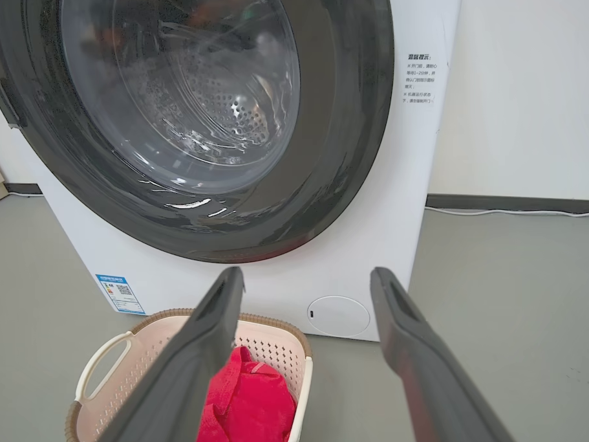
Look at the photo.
**distance from camera to the laundry basket at (269, 345) (centimeters)? A rough figure will do.**
52 cm

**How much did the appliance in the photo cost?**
The photo can't tell us.

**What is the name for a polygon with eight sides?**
An octagon

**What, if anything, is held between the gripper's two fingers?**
The gripper isn't holding anything.

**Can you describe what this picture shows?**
A robot gripper's two open fingers are in front of a white front-loading washing machine with a dark-rimmed round door, and a pale basket with red fabric in it sits on the grey floor.

